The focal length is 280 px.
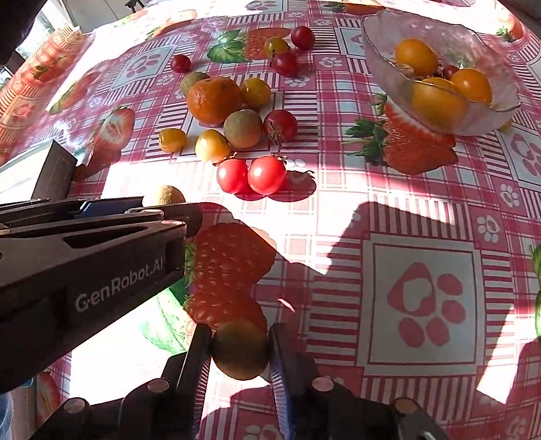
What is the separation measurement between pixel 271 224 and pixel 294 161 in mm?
46

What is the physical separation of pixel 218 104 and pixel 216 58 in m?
0.110

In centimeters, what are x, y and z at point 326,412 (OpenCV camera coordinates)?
(1.7, 5.1, 6.3)

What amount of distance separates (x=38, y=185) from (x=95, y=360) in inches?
5.66

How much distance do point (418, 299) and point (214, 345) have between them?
10.4cm

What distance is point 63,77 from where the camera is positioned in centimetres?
33.9

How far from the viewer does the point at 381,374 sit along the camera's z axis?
0.374ft

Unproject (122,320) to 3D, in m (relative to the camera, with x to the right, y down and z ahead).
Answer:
(-0.089, 0.059, 0.144)

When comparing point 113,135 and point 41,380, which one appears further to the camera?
point 113,135

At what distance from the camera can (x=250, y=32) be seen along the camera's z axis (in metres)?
0.263

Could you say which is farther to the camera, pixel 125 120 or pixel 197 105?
pixel 125 120

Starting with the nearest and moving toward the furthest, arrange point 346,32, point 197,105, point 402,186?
point 402,186 → point 197,105 → point 346,32

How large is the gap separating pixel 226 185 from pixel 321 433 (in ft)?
0.439

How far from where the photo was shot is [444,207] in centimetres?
14.7

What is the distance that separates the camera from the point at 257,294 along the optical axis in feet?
0.462

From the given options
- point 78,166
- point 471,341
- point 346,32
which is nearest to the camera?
point 471,341

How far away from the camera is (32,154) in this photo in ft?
0.628

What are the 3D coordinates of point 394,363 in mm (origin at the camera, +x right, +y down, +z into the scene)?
(63, 67, 115)

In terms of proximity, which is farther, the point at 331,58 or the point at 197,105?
the point at 331,58

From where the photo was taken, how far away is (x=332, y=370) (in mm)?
118

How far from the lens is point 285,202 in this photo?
0.162m

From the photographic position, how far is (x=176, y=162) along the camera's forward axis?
0.189 m

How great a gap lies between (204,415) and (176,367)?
0.193 ft
